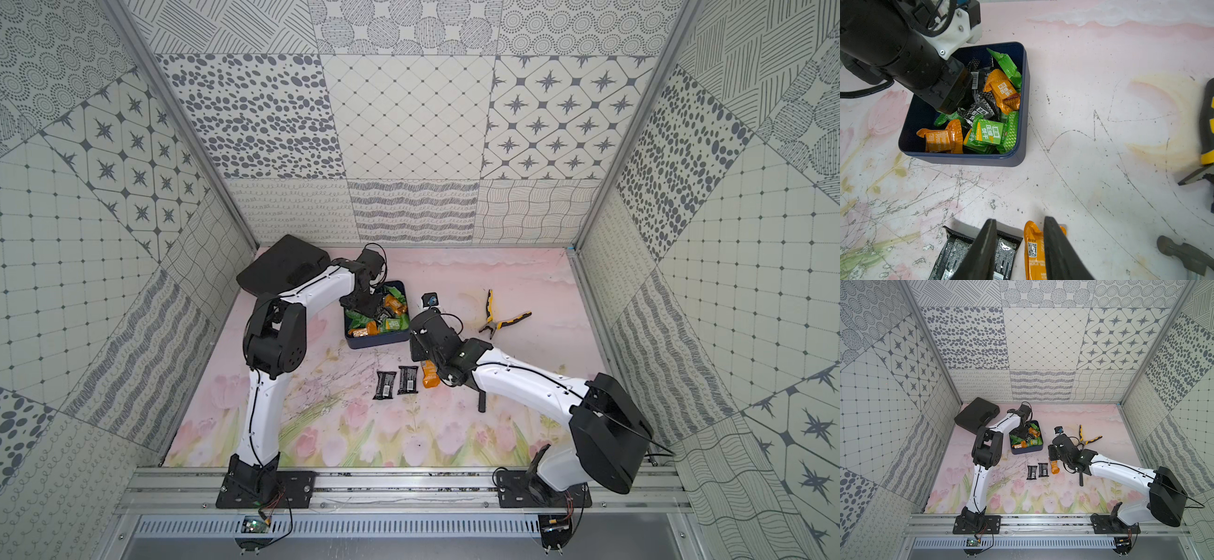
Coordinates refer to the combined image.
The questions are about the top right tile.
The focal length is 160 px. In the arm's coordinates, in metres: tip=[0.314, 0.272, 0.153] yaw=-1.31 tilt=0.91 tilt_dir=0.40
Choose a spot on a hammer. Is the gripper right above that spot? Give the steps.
Hammer: at (1189, 254)
Going straight down, the gripper lands at: (1034, 222)
Gap right in the image ≈ 0.161 m
Gap up in the image ≈ -0.028 m
Image right, in the arm's axes = (cos(yaw), sin(yaw)) = (cos(-1.31), sin(-1.31)) = (0.258, -0.966)
Image up, in the arm's axes = (-sin(yaw), cos(yaw)) = (0.966, 0.258)
Move = gap right × image right + gap up × image up = 0.161 × (0.258, -0.966) + (-0.028) × (0.966, 0.258) = (0.014, -0.163) m
Target = tip + move = (0.314, 0.272) + (0.014, -0.163) = (0.328, 0.109) m
Length of the move = √(0.014² + (-0.163)²) = 0.164 m
Lined up (within 0.02 m)? 0.164 ≥ 0.02, so no
